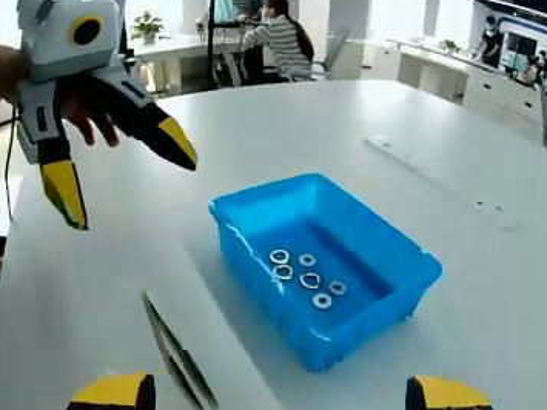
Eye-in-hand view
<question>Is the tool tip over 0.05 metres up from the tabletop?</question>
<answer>Yep.</answer>
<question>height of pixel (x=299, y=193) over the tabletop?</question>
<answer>About 0.035 metres.</answer>
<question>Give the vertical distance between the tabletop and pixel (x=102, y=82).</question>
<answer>About 0.161 metres.</answer>
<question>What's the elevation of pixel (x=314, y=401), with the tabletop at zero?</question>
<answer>About 0.000 metres.</answer>
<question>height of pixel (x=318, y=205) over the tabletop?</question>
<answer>About 0.024 metres.</answer>
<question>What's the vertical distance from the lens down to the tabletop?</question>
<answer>About 0.204 metres.</answer>
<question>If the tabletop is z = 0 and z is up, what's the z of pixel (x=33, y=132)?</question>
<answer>About 0.147 metres.</answer>
